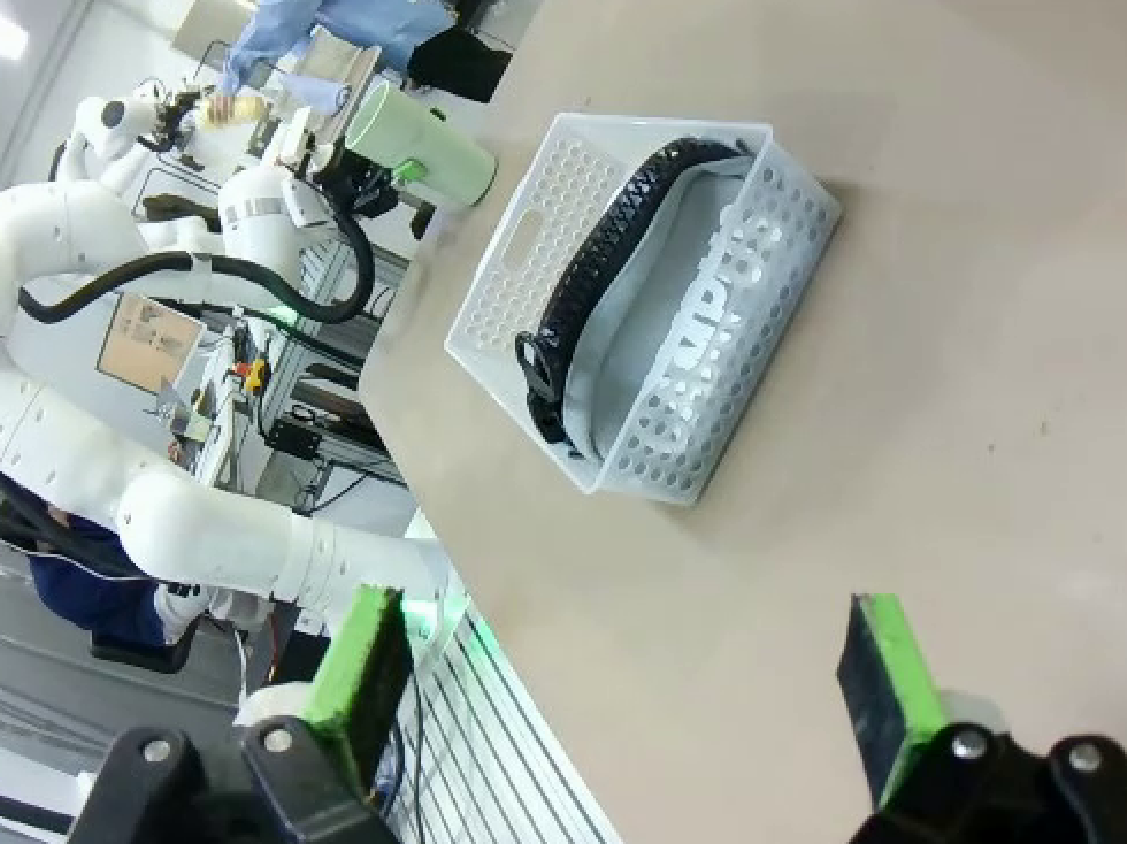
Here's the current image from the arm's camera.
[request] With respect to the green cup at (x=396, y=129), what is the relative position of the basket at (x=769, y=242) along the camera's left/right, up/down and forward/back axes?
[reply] right: 30.0 centimetres, then down: 18.7 centimetres, then back: 44.8 centimetres
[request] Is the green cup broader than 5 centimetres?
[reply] yes
